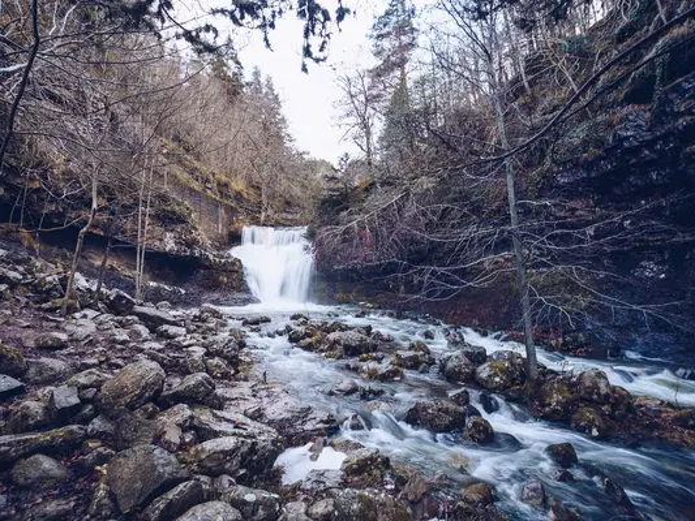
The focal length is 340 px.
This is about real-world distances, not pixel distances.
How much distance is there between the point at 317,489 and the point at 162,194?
14420 mm

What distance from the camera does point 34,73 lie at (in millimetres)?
4048

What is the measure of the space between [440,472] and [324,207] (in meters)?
13.3

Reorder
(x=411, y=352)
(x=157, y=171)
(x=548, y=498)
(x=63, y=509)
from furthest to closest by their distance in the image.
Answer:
(x=157, y=171), (x=411, y=352), (x=548, y=498), (x=63, y=509)

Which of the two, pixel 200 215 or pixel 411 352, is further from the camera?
pixel 200 215

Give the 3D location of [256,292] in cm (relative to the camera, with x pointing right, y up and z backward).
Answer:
(-460, -161, -1691)

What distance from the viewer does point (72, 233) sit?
1143 cm

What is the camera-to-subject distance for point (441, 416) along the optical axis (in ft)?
15.9

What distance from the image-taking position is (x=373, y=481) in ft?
11.5

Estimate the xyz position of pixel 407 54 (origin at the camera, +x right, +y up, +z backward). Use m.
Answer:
(3.09, 10.68, -17.39)

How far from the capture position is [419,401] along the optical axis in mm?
5182

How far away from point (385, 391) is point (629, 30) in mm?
10926

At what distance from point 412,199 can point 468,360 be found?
3.47 meters

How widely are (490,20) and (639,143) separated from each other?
15.7 ft

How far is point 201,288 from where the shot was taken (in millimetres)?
15126

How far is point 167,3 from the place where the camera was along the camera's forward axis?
3470 millimetres

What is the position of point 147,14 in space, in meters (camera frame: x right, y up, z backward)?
(-2.09, 2.57, -3.52)

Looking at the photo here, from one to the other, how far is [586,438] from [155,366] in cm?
589

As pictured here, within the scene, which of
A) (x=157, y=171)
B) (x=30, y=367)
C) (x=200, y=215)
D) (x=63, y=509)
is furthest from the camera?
(x=200, y=215)

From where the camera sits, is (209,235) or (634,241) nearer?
(634,241)

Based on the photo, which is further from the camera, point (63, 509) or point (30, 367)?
point (30, 367)

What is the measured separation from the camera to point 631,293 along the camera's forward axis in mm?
8163

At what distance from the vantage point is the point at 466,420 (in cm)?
497
